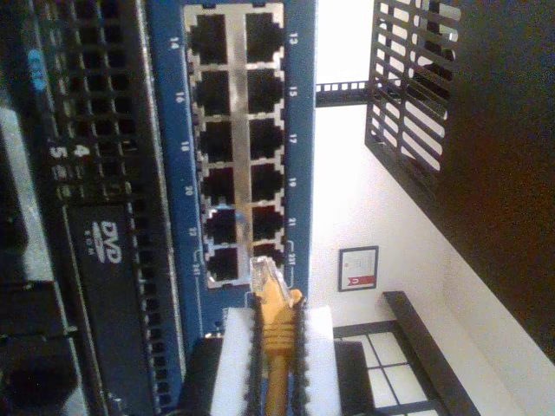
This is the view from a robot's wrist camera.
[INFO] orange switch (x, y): Orange switch not found
